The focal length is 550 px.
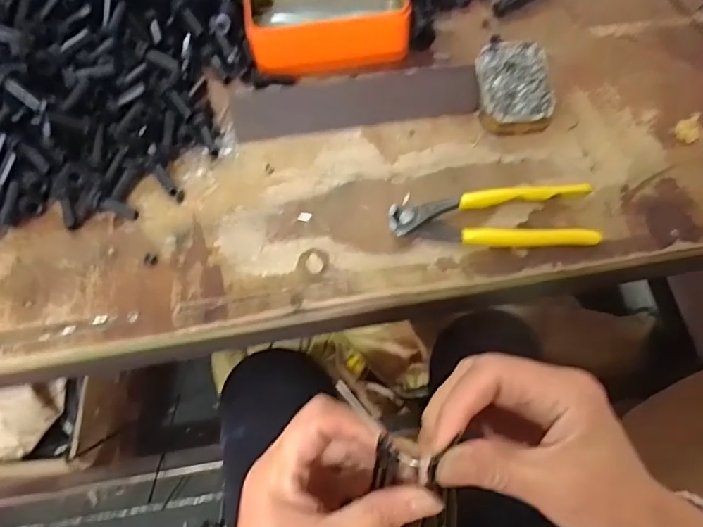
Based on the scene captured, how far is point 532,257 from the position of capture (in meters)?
0.435

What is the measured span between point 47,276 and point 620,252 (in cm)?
45.7

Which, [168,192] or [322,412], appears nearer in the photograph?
[322,412]

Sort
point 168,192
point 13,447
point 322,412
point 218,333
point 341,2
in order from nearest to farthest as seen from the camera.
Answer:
point 322,412 < point 218,333 < point 168,192 < point 341,2 < point 13,447

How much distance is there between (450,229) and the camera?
45.1 cm

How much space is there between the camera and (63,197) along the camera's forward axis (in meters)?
0.480

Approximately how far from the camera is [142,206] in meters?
0.482

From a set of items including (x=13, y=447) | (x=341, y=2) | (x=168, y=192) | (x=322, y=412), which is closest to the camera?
(x=322, y=412)

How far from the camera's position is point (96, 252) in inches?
18.30

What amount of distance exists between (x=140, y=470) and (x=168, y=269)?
26.48 inches

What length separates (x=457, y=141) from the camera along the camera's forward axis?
49.6 centimetres

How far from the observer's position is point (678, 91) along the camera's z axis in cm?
49.2

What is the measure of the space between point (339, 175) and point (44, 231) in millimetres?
250

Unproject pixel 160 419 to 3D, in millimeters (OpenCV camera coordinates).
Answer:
(-394, 329, 1130)

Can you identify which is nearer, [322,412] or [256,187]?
[322,412]

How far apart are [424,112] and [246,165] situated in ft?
0.546

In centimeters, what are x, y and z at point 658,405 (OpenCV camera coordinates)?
(43.5, 20.1, 73.1)

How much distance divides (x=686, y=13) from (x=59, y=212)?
593mm

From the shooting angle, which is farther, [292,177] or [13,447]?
[13,447]

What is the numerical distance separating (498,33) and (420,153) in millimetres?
157

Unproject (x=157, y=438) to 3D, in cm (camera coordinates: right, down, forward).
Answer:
(-40.0, 36.6, 112.0)

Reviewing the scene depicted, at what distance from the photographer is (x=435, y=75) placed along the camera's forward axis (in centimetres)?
51.8

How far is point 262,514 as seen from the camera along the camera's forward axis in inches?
10.05
